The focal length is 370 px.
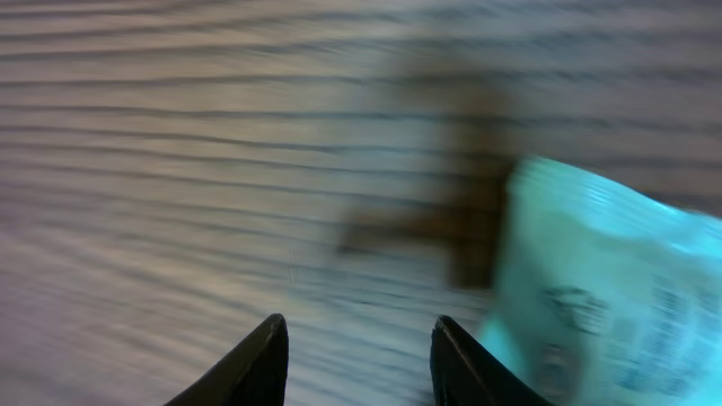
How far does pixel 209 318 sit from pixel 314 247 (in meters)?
0.05

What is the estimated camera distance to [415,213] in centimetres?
10.8

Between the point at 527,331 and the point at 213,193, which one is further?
the point at 213,193

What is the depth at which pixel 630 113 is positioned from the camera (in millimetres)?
90

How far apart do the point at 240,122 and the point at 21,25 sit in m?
0.09

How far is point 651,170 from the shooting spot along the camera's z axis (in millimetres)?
92

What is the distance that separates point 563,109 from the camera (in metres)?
0.09

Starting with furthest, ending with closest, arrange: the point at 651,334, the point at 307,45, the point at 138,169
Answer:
the point at 138,169 > the point at 307,45 > the point at 651,334

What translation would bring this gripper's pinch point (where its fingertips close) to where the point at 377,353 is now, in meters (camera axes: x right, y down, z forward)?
(0.007, 0.016, 0.027)

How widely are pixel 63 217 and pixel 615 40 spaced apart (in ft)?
0.62

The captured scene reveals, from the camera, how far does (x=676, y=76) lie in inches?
3.39

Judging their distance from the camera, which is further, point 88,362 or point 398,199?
point 88,362

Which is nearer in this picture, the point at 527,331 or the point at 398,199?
the point at 527,331

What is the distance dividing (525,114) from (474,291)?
0.172ft

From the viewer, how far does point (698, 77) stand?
85mm

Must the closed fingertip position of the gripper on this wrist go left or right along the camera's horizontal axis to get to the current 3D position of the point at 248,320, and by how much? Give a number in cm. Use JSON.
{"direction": "left", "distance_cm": 3.9}

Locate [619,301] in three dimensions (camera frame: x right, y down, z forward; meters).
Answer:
(0.051, 0.020, 0.071)

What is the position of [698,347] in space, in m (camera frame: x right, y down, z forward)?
(0.067, 0.029, 0.071)

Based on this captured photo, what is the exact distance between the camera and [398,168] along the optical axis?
106mm

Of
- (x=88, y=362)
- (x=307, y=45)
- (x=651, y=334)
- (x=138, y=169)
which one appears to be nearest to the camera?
(x=651, y=334)

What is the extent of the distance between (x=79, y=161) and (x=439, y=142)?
12.8 cm

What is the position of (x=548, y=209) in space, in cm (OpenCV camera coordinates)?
(4.1, 0.2, 7.9)

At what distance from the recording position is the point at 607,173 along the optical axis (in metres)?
0.09

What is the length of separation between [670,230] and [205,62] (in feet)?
0.42

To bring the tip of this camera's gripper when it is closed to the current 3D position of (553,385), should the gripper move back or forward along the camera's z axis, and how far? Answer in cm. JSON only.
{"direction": "back", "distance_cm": 1.9}

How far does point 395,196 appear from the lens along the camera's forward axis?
108mm

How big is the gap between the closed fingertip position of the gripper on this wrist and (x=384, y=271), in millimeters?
25
